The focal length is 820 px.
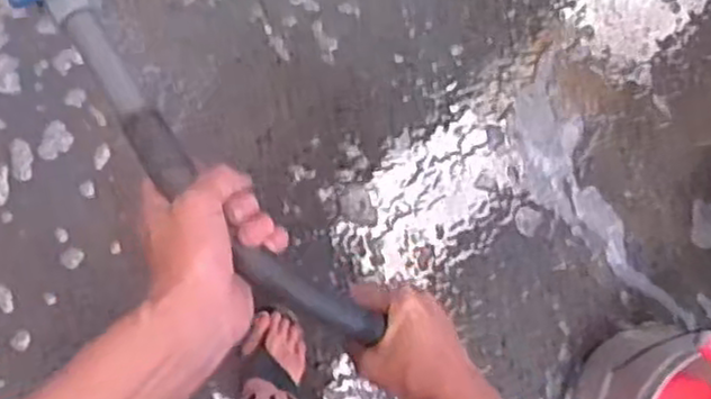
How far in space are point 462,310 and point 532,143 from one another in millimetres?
315

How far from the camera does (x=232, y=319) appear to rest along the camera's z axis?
443 mm

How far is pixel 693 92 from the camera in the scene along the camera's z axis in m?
1.433

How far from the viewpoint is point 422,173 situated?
4.564 feet

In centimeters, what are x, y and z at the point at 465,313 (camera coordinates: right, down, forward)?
(19.0, 19.5, 139.9)

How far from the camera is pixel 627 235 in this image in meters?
1.413

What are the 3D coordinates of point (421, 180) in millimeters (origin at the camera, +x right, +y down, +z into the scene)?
(114, -33, 1390)

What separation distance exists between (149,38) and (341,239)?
1.486 feet

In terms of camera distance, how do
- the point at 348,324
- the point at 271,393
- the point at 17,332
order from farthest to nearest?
the point at 17,332
the point at 271,393
the point at 348,324

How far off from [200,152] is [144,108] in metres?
0.872

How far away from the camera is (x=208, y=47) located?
1.351 meters

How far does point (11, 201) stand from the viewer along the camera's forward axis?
4.412 feet

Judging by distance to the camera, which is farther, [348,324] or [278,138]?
[278,138]

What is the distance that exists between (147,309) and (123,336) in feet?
0.057

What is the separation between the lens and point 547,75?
1396 millimetres

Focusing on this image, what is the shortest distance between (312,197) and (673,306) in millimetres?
666

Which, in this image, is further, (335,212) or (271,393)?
(335,212)

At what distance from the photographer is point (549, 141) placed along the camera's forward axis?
1.407 m

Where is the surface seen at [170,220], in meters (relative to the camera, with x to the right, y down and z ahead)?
(-0.101, 0.011, 0.456)

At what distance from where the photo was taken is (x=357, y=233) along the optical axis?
1367mm

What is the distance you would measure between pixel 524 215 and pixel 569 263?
11.4 cm

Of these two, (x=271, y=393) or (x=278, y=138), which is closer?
(x=271, y=393)

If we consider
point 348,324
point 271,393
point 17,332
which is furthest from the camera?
point 17,332
